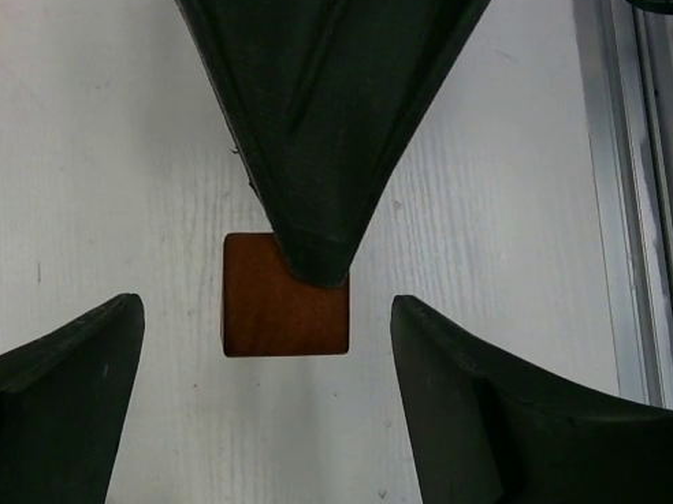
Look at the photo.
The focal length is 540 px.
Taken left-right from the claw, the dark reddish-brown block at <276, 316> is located 0.5 cm to the right.
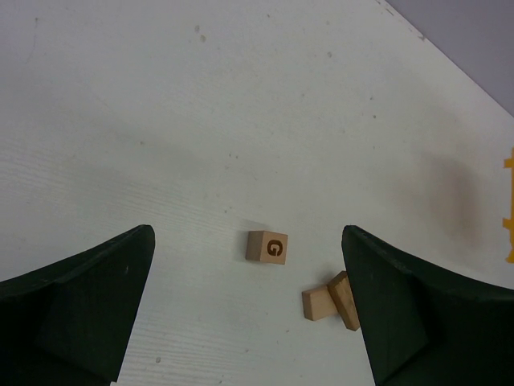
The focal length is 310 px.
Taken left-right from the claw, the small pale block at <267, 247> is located 1.4 cm to the right.
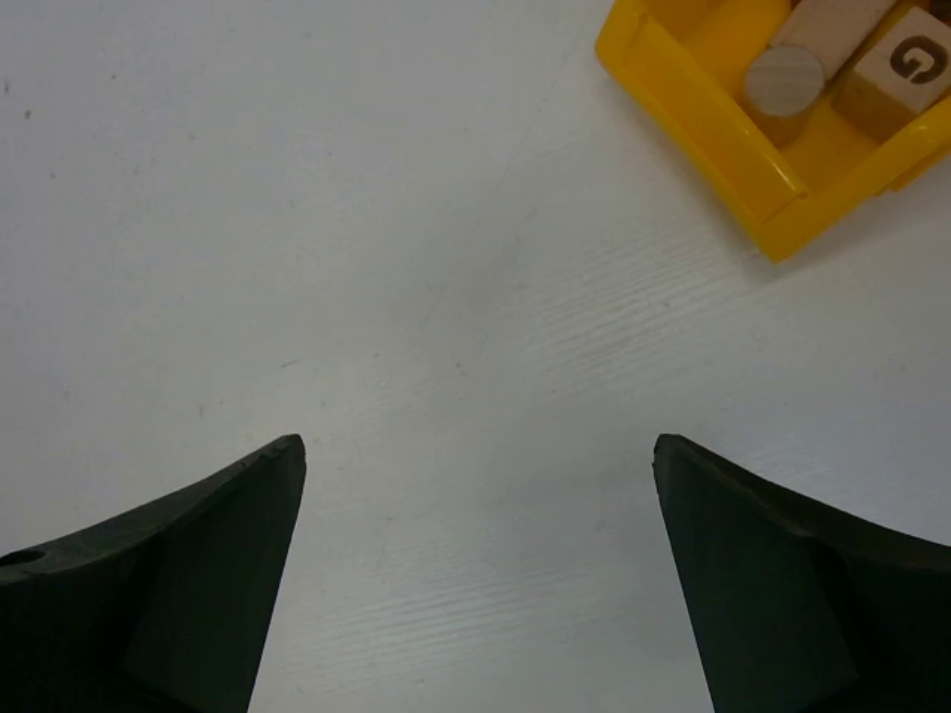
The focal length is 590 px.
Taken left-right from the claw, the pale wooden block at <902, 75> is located 15.2 cm to the right.
